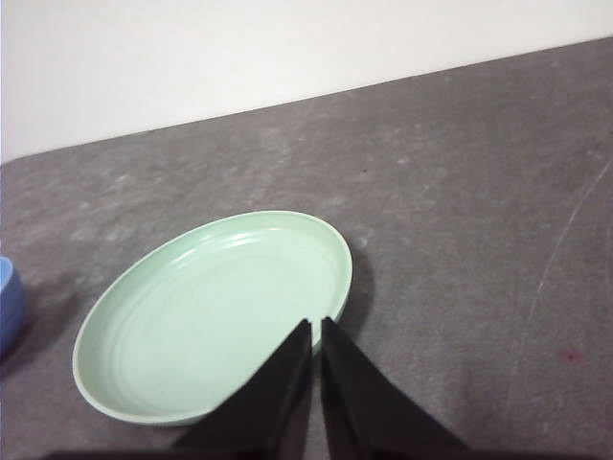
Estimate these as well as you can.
[request] Between point (330, 20) and the green plate at (213, 310), what's closest to the camera?
[reply] the green plate at (213, 310)
[request] point (5, 241) further from lens than point (126, 258)
Answer yes or no.
[reply] yes
[request] farther from camera: point (336, 76) or point (365, 299)?
[reply] point (336, 76)
[request] What's the camera's distance to point (85, 138)? Measure in mm.
[reply] about 850mm
